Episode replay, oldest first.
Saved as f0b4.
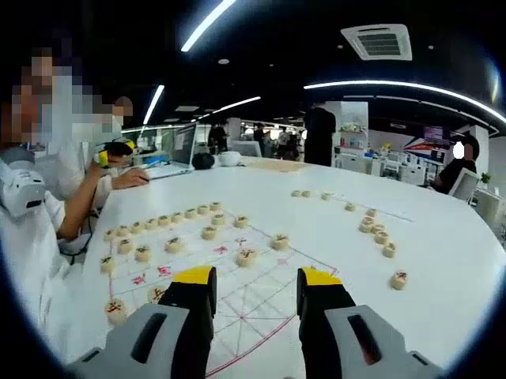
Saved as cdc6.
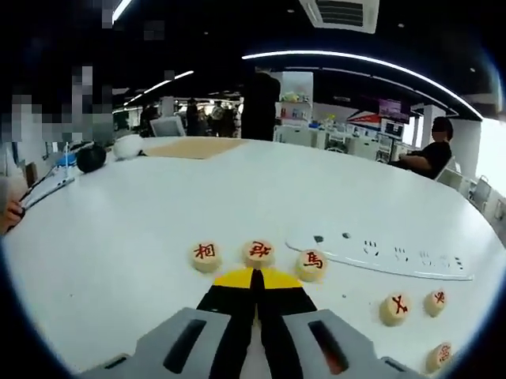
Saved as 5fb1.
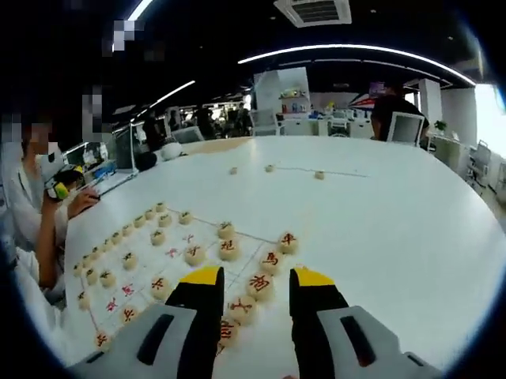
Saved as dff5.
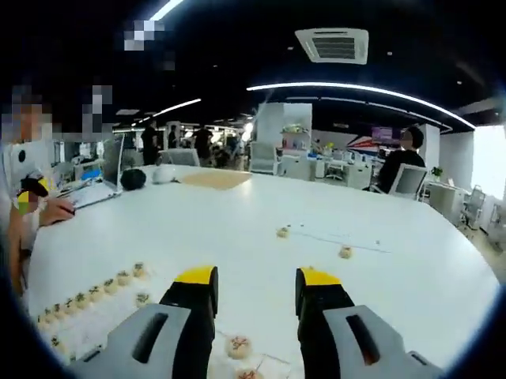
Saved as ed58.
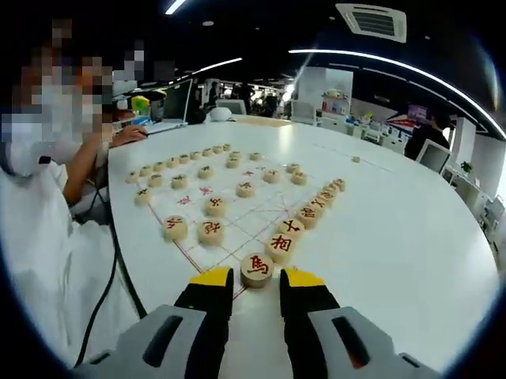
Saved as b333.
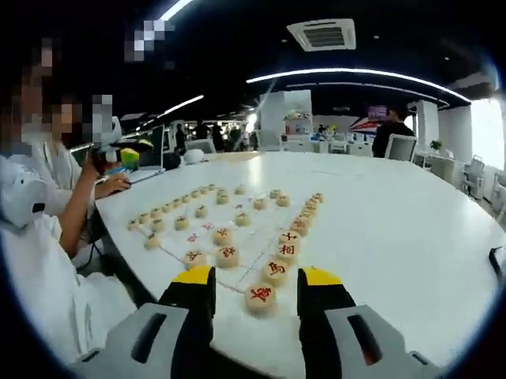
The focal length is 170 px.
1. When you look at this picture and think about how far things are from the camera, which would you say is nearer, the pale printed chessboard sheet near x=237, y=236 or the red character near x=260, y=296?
red character
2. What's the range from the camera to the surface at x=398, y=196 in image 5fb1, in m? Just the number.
0.248
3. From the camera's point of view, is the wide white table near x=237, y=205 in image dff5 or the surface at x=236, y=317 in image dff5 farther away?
wide white table near x=237, y=205 in image dff5
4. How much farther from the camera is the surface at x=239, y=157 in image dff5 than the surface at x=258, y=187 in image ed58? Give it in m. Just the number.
4.390
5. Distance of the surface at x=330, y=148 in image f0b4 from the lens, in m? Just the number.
2.225
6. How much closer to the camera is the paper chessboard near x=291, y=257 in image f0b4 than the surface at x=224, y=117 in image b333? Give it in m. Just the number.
4.925
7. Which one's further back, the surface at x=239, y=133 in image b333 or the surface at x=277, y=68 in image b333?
surface at x=239, y=133 in image b333
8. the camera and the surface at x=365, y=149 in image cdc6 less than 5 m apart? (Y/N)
Y
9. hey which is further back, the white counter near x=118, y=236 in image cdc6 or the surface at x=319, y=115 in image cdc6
surface at x=319, y=115 in image cdc6
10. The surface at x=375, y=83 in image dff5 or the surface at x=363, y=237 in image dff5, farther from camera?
surface at x=375, y=83 in image dff5
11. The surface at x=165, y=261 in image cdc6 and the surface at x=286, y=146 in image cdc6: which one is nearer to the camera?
surface at x=165, y=261 in image cdc6
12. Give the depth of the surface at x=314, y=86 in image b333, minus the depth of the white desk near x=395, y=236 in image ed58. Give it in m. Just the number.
4.222
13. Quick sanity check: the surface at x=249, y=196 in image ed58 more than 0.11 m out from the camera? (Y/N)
Y
